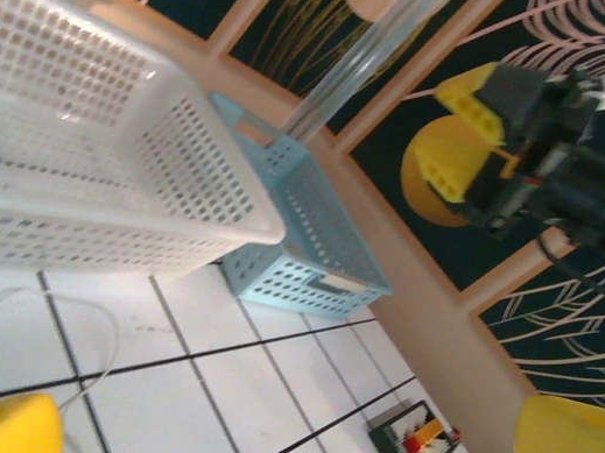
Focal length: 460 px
Pixel (96, 150) lies at roughly 46.7 centimeters from the camera.
The z-distance from the camera to pixel (142, 151) is 49.3 centimeters.
The range from the camera to pixel (140, 136) is 50.0 centimeters.
